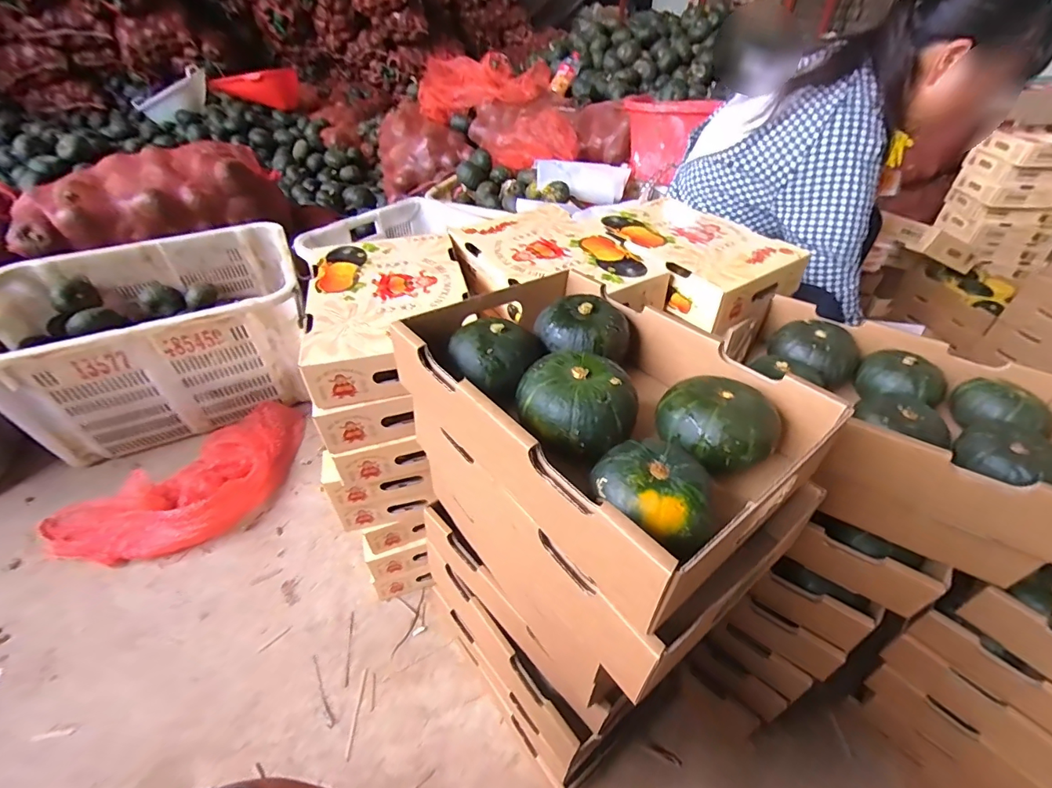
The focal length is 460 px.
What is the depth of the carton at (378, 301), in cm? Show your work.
Opposite edges: (385, 238), (384, 399)
Real size ~ 23.4 cm
Size in pixels = sqrt((385 - 384)**2 + (399 - 238)**2) = 161 px
Distance = focal length * real size / size in pixels = 460 * 23.4 / 161 = 66.9 cm
